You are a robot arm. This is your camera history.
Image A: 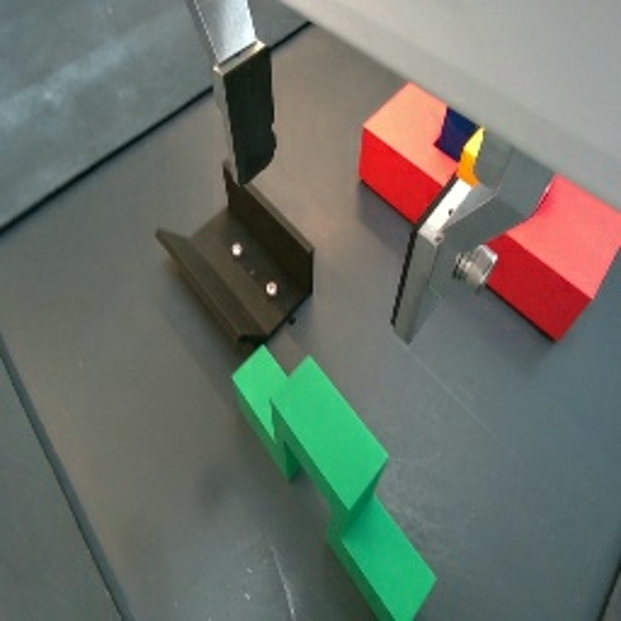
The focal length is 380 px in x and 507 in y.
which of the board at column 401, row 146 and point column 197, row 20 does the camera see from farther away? Farther: the board at column 401, row 146
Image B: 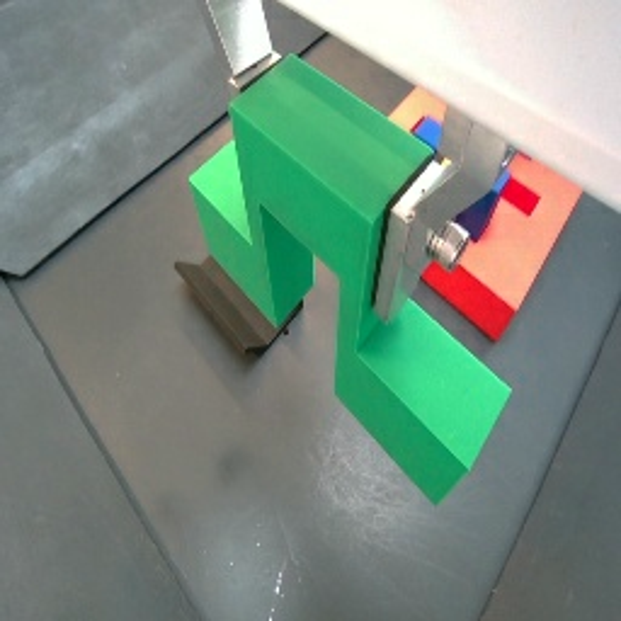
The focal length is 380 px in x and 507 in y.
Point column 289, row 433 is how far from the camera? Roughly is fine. Somewhere near 15 in.
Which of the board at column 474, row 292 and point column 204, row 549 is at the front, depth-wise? Closer: point column 204, row 549
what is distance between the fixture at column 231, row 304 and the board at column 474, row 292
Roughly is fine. I get 11 in.
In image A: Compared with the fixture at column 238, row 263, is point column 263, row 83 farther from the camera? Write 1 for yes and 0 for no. 0
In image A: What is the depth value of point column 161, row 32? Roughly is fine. I'd say 18 in.
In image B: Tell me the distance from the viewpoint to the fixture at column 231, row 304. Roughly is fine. Maybe 17 in.
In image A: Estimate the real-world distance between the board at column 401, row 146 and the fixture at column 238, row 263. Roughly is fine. Estimated: 7 in.
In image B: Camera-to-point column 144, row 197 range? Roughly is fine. 20 in, roughly.
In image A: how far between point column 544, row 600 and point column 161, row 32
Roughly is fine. About 22 in.
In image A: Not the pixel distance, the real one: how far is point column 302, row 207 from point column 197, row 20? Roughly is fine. 11 in
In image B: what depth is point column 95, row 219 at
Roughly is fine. Roughly 20 in.
